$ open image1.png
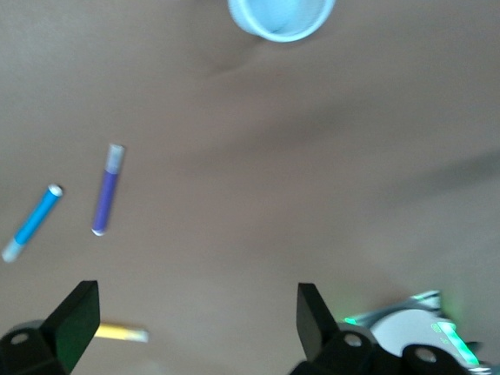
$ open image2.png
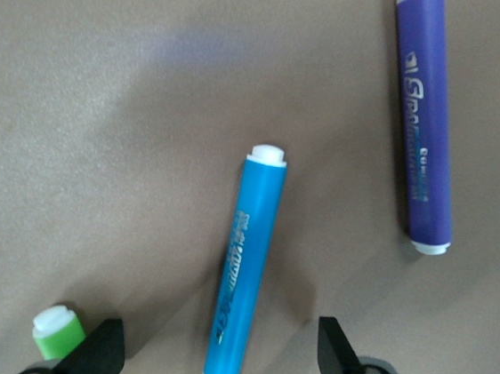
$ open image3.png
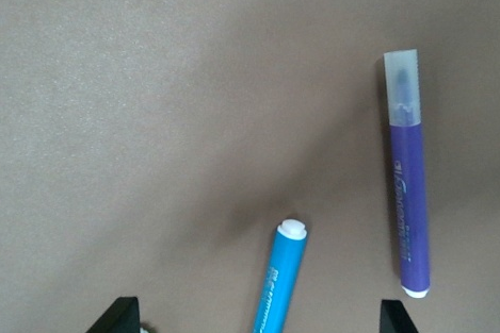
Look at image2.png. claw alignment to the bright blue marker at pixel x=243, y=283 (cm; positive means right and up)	1, 3
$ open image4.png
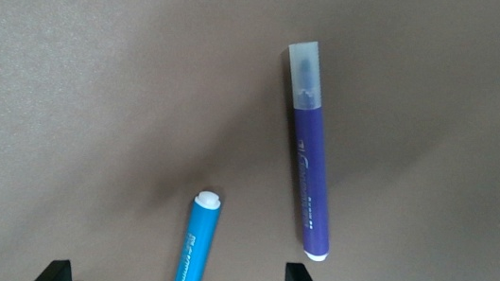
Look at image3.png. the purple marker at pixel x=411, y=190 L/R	right
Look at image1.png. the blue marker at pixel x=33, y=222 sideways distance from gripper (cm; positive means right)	-24
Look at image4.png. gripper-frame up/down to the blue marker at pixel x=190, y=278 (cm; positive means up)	-3
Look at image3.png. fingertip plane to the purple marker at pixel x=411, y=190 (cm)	5
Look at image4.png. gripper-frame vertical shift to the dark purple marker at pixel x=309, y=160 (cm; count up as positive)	4
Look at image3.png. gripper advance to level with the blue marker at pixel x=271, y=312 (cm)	5
